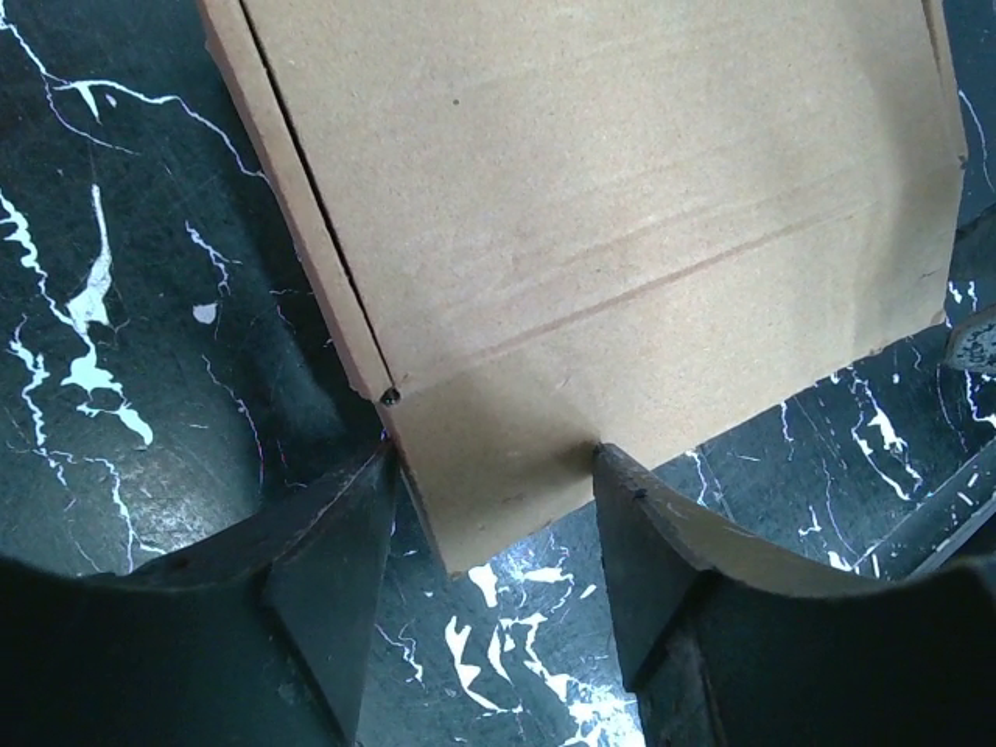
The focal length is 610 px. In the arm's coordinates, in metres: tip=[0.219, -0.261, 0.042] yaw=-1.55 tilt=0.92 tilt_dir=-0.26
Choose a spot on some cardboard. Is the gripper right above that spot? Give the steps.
Cardboard: pixel (585, 221)
Going straight down, the gripper lands at: (492, 457)
Error right in the picture: about 0.013 m
Error up in the picture: about 0.054 m
Picture right, in the arm's axes = (cos(yaw), sin(yaw)) = (cos(-1.55), sin(-1.55)) = (0.021, -1.000)
Picture up, in the arm's axes = (-sin(yaw), cos(yaw)) = (1.000, 0.021)
Move = error right * picture right + error up * picture up = 0.013 * (0.021, -1.000) + 0.054 * (1.000, 0.021) = (0.054, -0.012) m
New position = tip + move = (0.219, -0.261) + (0.054, -0.012) = (0.273, -0.273) m
Distance to move = sqrt(0.054^2 + (-0.012)^2) = 0.055 m
Lined up (within 0.02 m)? 0.055 >= 0.02, so no
